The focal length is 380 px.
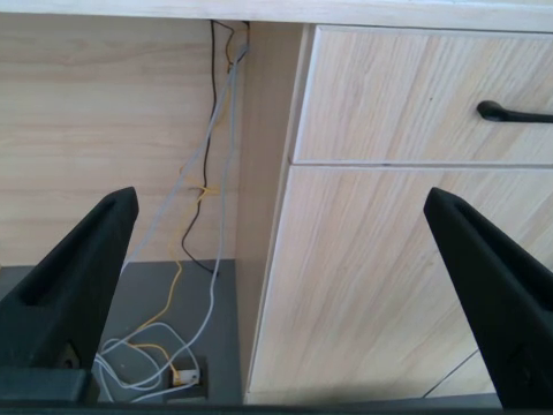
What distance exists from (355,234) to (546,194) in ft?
0.705

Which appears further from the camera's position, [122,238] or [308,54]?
[308,54]

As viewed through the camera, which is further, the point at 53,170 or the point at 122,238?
the point at 53,170

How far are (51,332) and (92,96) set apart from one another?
0.807 meters

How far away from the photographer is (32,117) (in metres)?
0.785

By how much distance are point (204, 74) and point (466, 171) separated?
1.753ft

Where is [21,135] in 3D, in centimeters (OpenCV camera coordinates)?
(-57.1, -16.0, 81.5)

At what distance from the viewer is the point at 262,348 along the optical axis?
0.652 metres

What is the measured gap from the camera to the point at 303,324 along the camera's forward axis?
61.5 centimetres

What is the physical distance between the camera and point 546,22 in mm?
294

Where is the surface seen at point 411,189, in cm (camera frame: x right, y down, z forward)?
(14.4, -1.8, 41.4)

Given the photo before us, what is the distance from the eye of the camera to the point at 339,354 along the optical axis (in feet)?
2.313

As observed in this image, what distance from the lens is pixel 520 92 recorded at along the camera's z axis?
1.108 ft

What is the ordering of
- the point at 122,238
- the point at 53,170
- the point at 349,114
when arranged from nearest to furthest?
the point at 122,238 → the point at 349,114 → the point at 53,170

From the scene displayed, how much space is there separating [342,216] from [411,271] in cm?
17.3

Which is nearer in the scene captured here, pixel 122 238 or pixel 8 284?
pixel 122 238

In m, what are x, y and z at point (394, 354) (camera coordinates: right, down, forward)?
(0.227, 0.287, 0.738)

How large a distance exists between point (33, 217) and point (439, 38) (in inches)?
41.91

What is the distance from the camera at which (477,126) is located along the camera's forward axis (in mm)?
359

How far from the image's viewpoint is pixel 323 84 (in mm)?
311

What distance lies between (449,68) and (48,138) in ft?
2.721

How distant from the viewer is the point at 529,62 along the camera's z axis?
12.53 inches

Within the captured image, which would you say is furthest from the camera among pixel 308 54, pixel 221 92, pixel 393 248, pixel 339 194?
pixel 221 92
